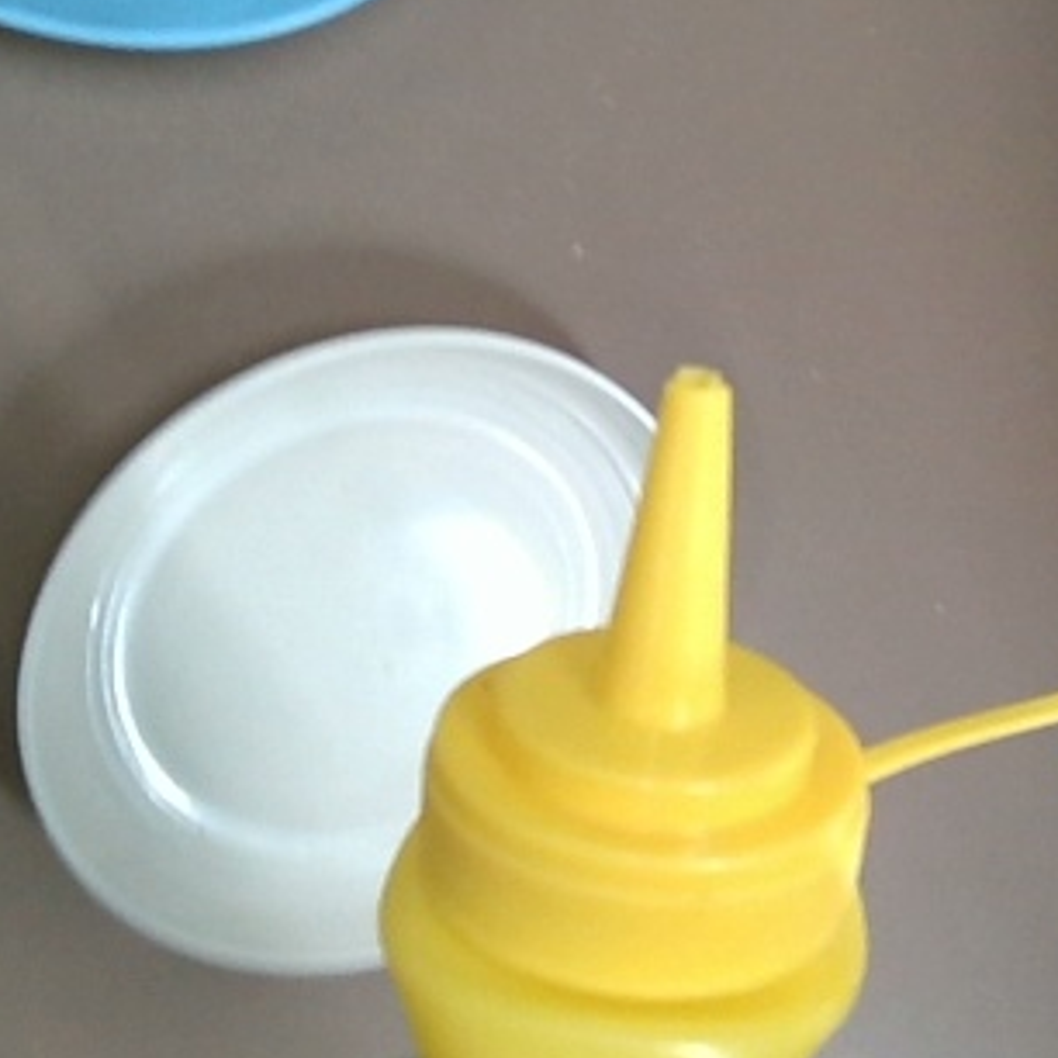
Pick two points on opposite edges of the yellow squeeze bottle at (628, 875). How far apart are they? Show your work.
True size ≈ 4.0 cm
Endpoints: (434, 736), (839, 1026)
Size in pixels = √((839 - 434)² + (1026 - 736)²) = 498 px
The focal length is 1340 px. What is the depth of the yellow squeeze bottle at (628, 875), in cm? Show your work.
Distance from the camera = focal length · true size / size in pixels = 1340 · 4.0 / 498 = 10.8 cm
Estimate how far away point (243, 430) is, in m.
0.333
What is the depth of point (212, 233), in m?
0.326
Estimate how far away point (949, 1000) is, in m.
0.623
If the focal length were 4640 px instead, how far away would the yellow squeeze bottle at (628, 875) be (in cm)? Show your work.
Distance from the camera = focal length · true size / size in pixels = 4640 · 4.0 / 498 = 37.3 cm
